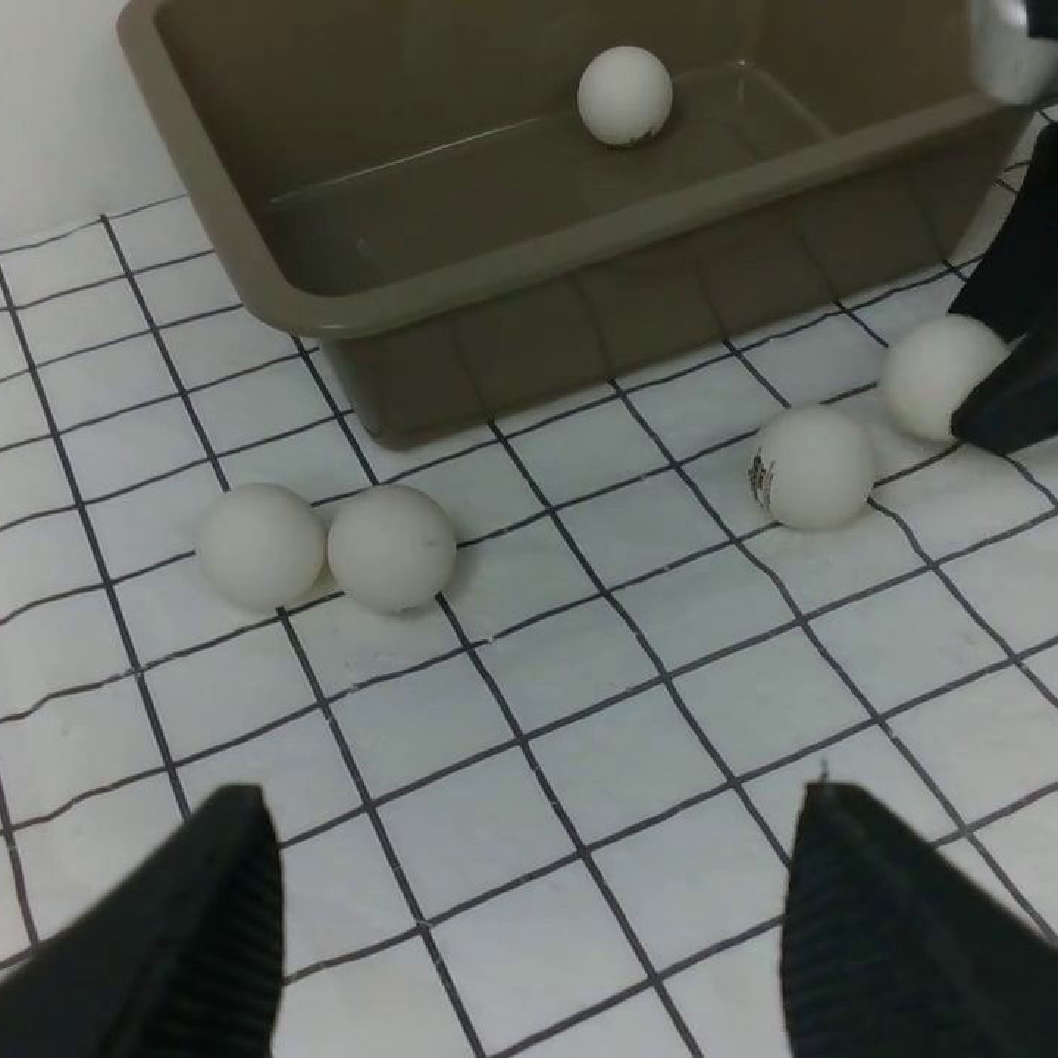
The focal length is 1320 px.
Test: the gripped ball located at column 933, row 373 width greater than 17 millimeters? (yes/no)
Yes
